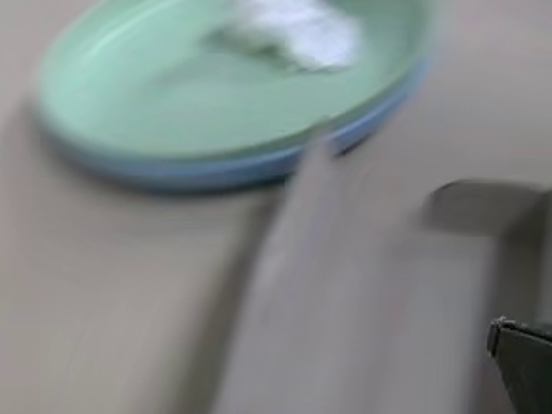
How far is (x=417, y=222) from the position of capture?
27.5cm

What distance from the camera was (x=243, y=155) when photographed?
0.298 meters

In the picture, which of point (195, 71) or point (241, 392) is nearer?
point (241, 392)

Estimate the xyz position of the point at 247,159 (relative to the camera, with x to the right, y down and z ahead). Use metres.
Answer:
(-0.012, -0.018, 0.298)

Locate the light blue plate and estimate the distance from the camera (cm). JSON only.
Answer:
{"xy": [218, 172], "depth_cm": 30.0}

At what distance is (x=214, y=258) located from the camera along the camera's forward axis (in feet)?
0.923

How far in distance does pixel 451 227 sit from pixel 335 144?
2.22 inches

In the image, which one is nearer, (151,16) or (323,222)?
(323,222)

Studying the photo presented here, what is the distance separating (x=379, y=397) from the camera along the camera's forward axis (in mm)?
226

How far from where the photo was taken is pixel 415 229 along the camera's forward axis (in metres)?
0.272

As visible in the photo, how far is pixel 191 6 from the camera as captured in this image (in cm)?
41.0

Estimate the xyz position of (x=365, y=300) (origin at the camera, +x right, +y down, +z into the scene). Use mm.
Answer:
(29, 31, 252)

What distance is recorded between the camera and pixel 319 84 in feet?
1.127

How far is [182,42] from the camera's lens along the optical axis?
0.388 m

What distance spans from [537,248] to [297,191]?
0.081 metres

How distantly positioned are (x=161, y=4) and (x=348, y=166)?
6.84 inches

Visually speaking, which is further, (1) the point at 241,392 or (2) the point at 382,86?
(2) the point at 382,86

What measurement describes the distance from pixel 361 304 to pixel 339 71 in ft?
0.439
